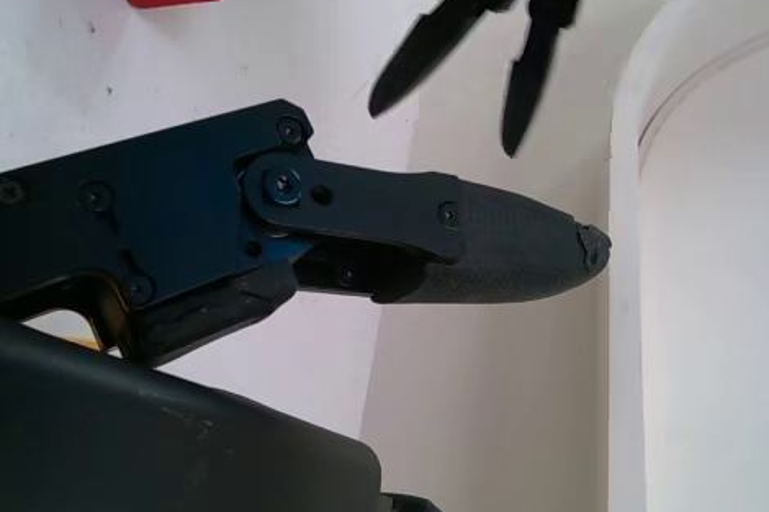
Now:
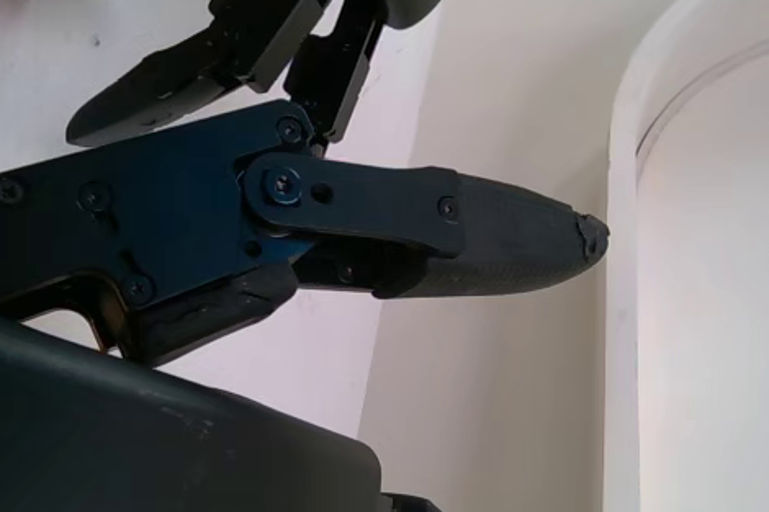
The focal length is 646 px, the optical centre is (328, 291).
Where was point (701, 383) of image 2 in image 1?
[705, 378]
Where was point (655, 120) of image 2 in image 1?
[656, 113]
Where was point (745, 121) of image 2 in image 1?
[747, 114]
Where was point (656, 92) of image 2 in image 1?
[658, 85]
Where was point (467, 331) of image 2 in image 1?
[468, 327]
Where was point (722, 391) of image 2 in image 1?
[726, 386]
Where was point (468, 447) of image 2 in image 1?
[471, 444]
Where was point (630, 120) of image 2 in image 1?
[632, 113]
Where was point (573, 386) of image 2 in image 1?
[576, 382]
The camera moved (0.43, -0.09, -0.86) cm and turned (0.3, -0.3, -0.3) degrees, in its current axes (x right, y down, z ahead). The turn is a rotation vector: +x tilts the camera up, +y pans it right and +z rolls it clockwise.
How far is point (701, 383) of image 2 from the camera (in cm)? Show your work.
Same point in image 1: (705, 378)
Lens distortion: small
With the camera's turn undone = (705, 378) rotated by (-0.3, 0.3, 0.3) degrees = (709, 384)
Parallax in x = 709 - 701 = 8 px, too small to triangulate
Depth ≈ 75.2 cm
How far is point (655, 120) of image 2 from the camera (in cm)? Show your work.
Same point in image 1: (656, 113)
Lens distortion: small
With the camera's turn undone = (656, 113) rotated by (-0.3, 0.3, 0.3) degrees = (661, 118)
Parallax in x = 661 - 655 = 6 px, too small to triangulate
Depth ≈ 94.3 cm
